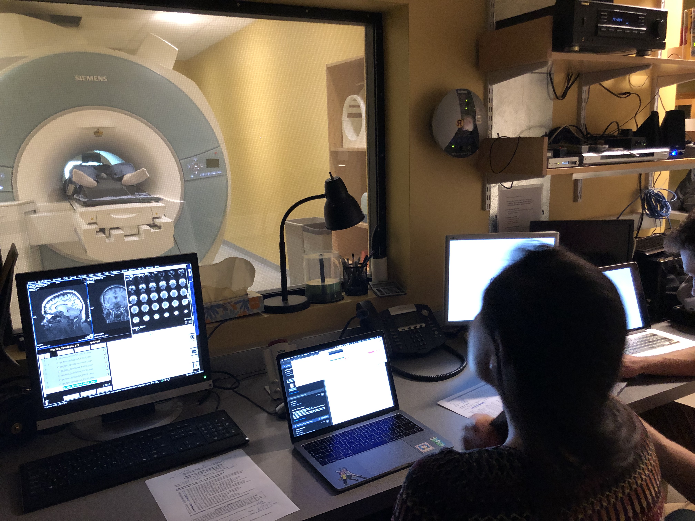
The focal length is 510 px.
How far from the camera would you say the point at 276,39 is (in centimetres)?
183

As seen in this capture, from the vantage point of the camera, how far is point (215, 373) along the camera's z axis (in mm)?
1701

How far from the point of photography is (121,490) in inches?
44.9

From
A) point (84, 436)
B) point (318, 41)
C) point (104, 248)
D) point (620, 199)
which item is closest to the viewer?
point (84, 436)

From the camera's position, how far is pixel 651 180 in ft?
8.84

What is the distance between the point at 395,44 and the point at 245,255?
98cm

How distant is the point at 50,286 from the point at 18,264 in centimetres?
36

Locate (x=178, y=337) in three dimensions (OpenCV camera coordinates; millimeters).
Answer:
(-472, 216, 1423)

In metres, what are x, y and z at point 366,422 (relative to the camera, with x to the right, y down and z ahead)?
(0.05, 0.44, 1.37)

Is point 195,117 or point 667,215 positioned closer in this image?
point 195,117

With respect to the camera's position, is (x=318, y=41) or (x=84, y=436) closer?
(x=84, y=436)

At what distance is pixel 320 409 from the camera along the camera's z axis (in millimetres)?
1326

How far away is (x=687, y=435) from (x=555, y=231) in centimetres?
105

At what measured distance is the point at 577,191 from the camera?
2434mm

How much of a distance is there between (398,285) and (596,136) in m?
1.16

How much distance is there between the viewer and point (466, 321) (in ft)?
6.31

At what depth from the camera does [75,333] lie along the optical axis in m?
1.30

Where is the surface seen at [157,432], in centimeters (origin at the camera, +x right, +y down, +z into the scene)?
(-50, 45, 133)

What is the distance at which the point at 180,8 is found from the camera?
1.62 metres

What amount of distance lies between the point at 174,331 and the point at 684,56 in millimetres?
2675

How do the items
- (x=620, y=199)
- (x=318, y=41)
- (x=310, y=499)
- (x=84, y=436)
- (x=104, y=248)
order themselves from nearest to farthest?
(x=310, y=499)
(x=84, y=436)
(x=104, y=248)
(x=318, y=41)
(x=620, y=199)

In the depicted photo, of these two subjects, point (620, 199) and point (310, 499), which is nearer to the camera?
point (310, 499)

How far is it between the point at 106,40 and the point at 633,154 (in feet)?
6.46
